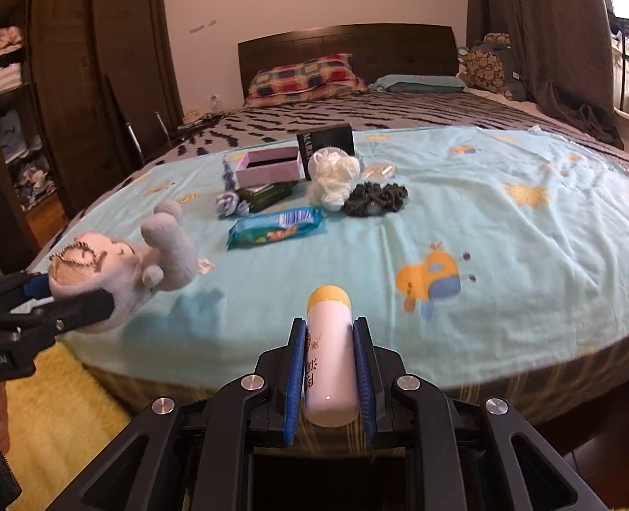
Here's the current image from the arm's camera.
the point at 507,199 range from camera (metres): 0.245
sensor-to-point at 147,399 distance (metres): 0.223
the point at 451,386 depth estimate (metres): 0.163
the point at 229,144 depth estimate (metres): 0.778
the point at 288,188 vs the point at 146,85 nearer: point at 288,188
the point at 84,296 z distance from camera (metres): 0.127
